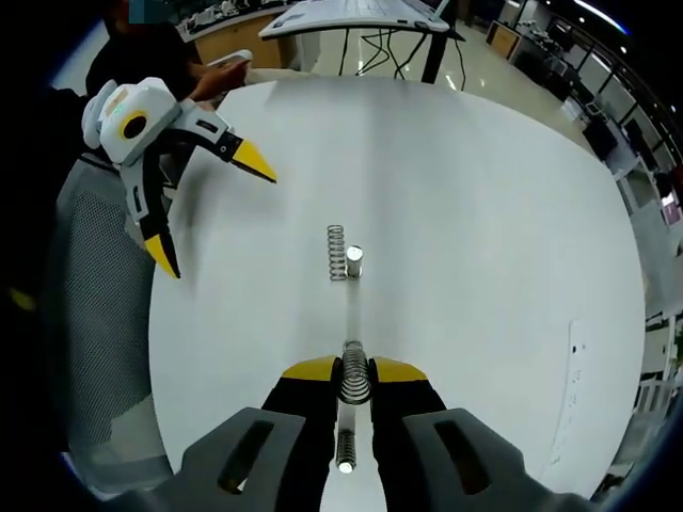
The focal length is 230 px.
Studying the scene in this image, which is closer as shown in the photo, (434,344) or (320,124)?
(434,344)

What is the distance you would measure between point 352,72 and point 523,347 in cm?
231.2

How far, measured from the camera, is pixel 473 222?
0.232 m

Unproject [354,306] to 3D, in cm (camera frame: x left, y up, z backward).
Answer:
(-0.5, -4.2, -20.5)

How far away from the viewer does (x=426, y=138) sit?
0.268 m

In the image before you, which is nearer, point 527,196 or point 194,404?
point 194,404

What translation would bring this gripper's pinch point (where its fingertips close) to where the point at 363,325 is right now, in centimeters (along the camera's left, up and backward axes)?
(-0.8, 0.3, -7.4)

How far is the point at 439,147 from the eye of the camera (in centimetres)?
26.3

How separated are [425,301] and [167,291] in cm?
29.0

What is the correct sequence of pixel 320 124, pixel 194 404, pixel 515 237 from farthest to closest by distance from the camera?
pixel 320 124
pixel 515 237
pixel 194 404

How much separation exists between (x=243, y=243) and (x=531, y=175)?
432 mm

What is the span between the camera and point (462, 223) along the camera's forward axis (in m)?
0.231

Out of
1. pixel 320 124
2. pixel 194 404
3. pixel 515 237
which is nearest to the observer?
pixel 194 404

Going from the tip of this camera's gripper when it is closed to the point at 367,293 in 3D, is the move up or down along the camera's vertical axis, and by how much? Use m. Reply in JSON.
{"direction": "up", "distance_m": 0.031}

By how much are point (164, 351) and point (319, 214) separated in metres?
0.246

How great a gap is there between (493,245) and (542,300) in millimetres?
105

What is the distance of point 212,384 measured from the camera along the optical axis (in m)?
0.177

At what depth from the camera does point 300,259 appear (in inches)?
8.52

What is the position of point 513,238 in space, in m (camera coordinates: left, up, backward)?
(-0.205, 0.028, -0.229)

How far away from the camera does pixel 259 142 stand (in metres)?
0.262

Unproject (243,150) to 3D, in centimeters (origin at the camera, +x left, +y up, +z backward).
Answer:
(9.2, 9.5, -16.4)

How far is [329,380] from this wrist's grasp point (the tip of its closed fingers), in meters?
0.046

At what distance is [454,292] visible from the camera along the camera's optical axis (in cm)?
21.0

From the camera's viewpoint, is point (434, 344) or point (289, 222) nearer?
point (434, 344)

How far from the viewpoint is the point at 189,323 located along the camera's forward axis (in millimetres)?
194

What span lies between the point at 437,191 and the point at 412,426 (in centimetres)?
24.5

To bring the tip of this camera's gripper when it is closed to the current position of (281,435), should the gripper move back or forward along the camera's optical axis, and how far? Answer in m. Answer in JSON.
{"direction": "back", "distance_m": 0.081}
